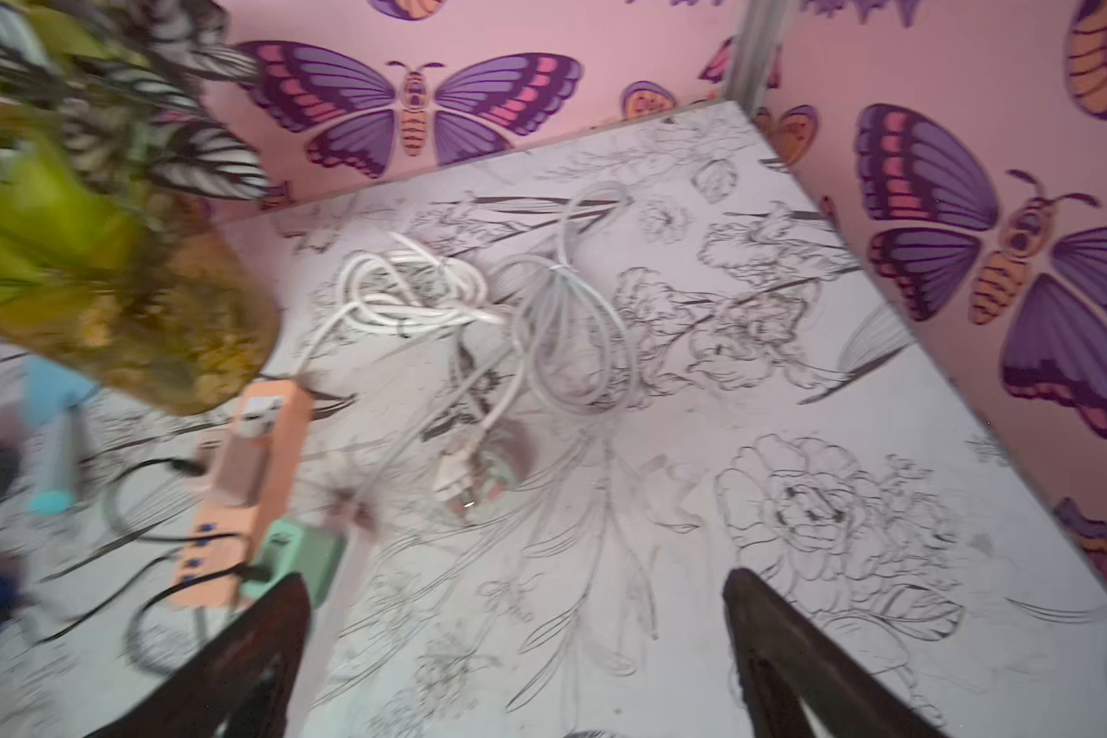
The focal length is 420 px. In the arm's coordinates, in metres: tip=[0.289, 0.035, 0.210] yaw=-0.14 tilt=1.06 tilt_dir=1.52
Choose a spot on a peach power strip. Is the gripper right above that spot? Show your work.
Peach power strip: at (205, 557)
Where the gripper would land: (568, 640)
Offset right in the picture ≈ -0.248 m
Offset up in the picture ≈ 0.043 m
Picture right, in the arm's axes = (cos(yaw), sin(yaw)) = (cos(-0.14), sin(-0.14)) = (0.990, -0.140)
Picture up, in the arm's axes = (-sin(yaw), cos(yaw)) = (0.140, 0.990)
Move = offset right × picture right + offset up × picture up = -0.248 × (0.990, -0.140) + 0.043 × (0.140, 0.990) = (-0.239, 0.077) m
Target = tip + move = (0.289, 0.035) + (-0.239, 0.077) = (0.050, 0.112) m
Distance to move = √((-0.239)² + 0.077²) = 0.251 m
Lined up (within 0.02 m)? 0.251 ≥ 0.02, so no
